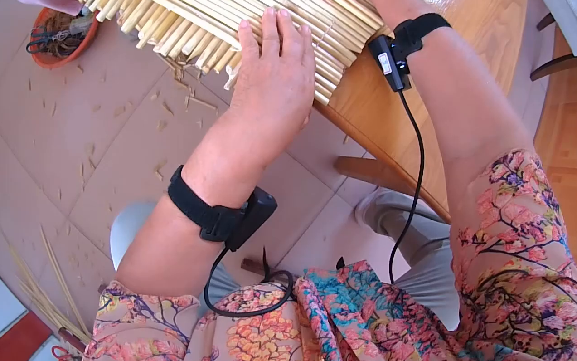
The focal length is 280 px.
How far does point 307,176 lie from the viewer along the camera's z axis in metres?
0.955

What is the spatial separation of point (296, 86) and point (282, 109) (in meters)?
0.028

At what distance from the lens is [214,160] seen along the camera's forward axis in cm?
21.8

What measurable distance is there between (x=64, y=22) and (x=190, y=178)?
0.846 m

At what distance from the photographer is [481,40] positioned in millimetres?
340

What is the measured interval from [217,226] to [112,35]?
29.82 inches

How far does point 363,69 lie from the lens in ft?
1.026

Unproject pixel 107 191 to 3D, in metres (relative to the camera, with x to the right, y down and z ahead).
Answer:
(-0.519, 0.041, 0.682)

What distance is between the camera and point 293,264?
31.11 inches

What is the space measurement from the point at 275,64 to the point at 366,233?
2.088 feet

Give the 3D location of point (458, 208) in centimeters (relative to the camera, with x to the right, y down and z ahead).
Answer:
(14.7, 2.7, 20.9)

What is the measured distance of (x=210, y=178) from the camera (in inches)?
8.68

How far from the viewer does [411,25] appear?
8.98 inches

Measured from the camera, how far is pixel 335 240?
0.805 metres

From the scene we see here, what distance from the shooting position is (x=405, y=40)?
0.779 ft

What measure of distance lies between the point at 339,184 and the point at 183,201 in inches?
24.90

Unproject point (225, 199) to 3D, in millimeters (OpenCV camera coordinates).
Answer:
(-53, 16, 229)

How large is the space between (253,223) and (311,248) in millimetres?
554
